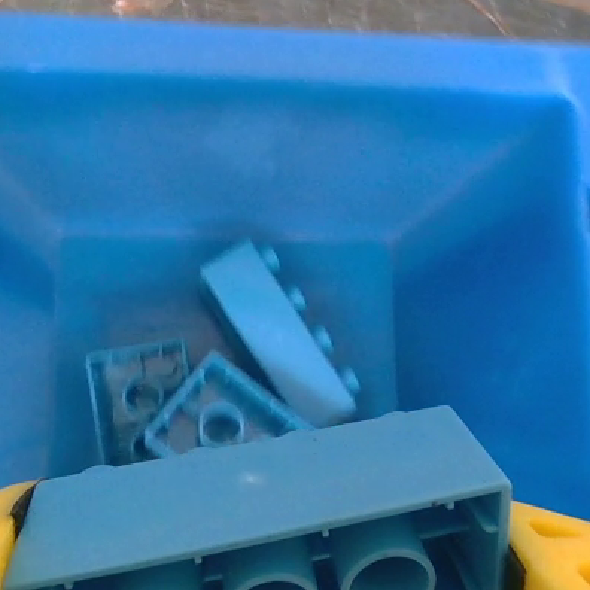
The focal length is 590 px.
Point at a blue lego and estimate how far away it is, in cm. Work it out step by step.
Position in the image: (332, 547)
Edge pixels: (20, 537), (505, 537)
Apparent span = 505 - 20 = 485 px
Real span ≈ 6.3 cm
Depth = focal length * real span / apparent span = 590 * 6.3 / 485 = 7.7 cm
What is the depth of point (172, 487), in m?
0.078
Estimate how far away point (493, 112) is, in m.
0.125
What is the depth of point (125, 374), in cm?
18.8
